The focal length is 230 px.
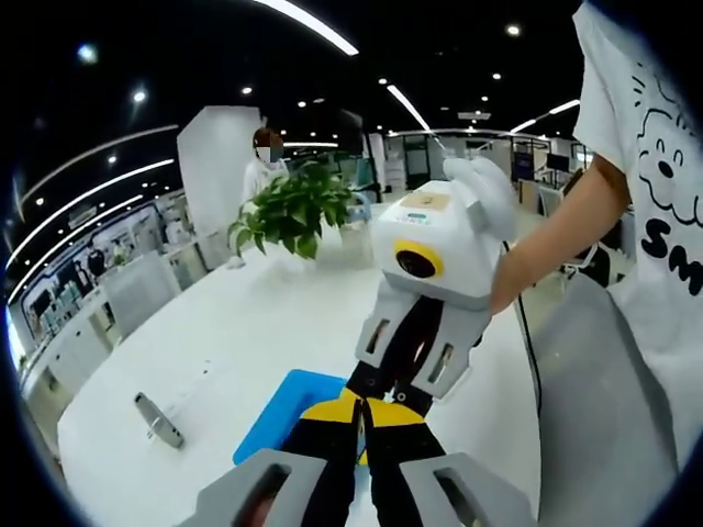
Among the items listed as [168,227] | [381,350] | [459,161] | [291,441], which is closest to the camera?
[291,441]

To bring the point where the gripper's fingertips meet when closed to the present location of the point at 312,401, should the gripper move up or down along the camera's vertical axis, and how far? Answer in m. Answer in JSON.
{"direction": "down", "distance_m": 0.116}

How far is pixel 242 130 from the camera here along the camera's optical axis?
97.87 inches

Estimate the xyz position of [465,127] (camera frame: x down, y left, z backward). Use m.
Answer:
(-4.131, -2.634, -4.640)

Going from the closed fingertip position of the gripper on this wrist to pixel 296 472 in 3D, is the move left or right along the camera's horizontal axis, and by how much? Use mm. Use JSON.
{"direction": "left", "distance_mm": 22}

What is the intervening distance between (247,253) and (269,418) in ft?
3.318

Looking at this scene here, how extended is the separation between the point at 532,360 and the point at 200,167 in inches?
147.97

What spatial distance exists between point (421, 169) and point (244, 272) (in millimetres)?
5540

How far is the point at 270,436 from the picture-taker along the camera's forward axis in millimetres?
237

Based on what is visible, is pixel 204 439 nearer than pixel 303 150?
Yes

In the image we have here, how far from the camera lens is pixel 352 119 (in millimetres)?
1611

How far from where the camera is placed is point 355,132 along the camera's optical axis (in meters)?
1.704

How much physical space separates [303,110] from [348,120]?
2.595 metres

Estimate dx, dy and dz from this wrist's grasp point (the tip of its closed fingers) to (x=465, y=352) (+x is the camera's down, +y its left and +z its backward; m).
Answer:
(-0.017, -0.057, -0.012)

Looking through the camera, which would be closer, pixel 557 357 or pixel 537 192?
pixel 557 357

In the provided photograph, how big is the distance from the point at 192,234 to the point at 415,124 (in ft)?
17.889

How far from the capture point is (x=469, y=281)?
112mm

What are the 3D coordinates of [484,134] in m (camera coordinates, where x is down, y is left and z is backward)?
(-3.873, -3.084, -4.438)

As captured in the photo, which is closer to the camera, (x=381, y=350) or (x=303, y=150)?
(x=381, y=350)

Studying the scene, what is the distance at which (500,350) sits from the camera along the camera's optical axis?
335 mm

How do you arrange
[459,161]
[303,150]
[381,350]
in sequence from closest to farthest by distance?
[459,161], [381,350], [303,150]

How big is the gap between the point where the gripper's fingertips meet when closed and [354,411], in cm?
2.2

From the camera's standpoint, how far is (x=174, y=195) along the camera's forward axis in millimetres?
3359

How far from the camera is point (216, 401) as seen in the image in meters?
0.311

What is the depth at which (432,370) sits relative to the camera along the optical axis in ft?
0.430

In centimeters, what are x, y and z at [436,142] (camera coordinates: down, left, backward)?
(-357.6, -179.5, -480.3)

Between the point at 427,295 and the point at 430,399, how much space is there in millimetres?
67
